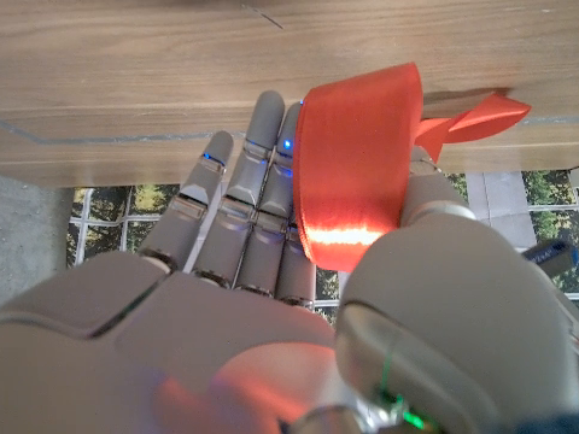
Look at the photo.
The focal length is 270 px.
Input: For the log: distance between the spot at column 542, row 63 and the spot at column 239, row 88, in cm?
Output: 32.3 cm
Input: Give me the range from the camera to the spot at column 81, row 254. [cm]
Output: 66.1 cm
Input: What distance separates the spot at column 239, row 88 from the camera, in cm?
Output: 31.0 cm
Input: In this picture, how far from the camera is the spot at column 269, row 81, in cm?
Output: 29.8 cm
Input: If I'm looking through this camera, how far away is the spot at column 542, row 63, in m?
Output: 0.281 m
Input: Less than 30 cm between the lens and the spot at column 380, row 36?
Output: Yep
